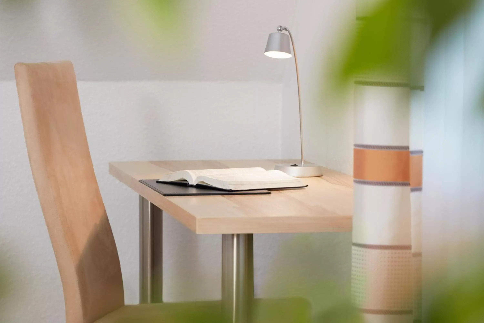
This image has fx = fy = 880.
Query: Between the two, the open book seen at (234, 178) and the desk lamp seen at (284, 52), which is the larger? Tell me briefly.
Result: Probably the desk lamp.
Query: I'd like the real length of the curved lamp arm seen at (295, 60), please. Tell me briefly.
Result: 0.43 metres.
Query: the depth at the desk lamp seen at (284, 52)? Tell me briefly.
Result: Somewhere near 2.70 metres.
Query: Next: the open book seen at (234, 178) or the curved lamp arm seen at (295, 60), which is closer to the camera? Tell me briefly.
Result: The open book sits closer.
